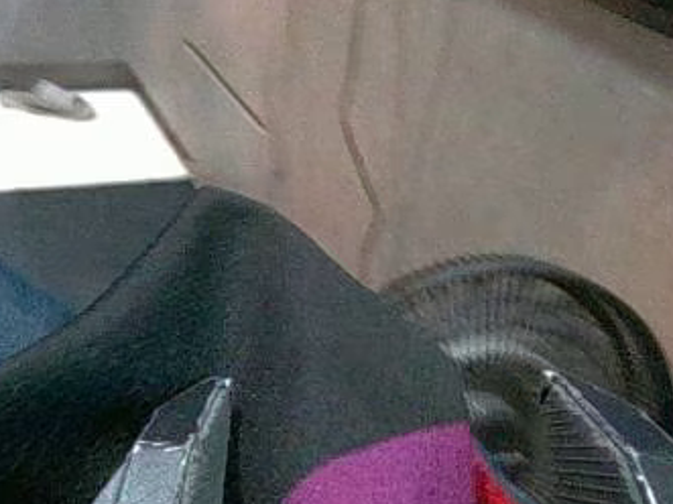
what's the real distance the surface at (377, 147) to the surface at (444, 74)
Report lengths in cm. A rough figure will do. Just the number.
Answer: 16
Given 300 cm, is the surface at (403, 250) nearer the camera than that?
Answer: Yes
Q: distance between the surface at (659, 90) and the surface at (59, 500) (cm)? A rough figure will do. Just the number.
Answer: 71
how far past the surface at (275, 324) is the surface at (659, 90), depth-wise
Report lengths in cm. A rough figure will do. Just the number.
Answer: 60
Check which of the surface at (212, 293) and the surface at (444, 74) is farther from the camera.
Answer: surface at (444, 74)
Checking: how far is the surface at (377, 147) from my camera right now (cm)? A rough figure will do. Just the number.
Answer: 108
